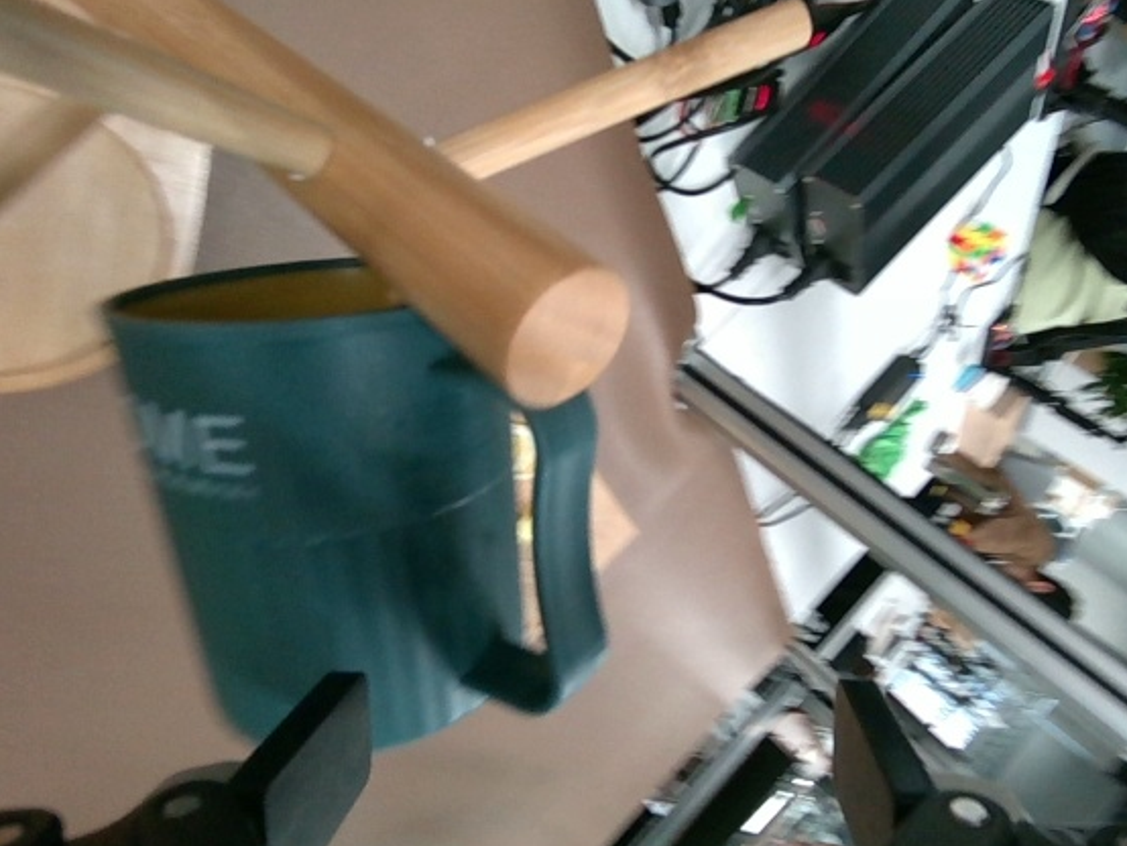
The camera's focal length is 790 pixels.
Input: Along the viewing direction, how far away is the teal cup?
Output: 0.142 m
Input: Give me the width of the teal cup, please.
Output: 0.087 m
